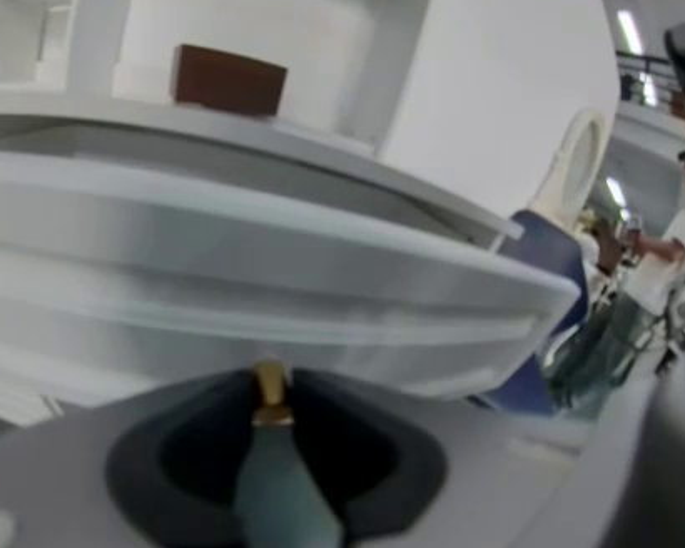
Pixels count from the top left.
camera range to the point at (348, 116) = 67.3 centimetres
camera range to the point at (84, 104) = 7.5 centimetres
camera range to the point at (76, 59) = 19.5 centimetres
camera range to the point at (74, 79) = 21.6 centimetres
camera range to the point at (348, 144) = 50.2 centimetres
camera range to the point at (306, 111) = 62.6 centimetres
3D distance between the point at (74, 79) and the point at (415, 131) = 73.9 centimetres
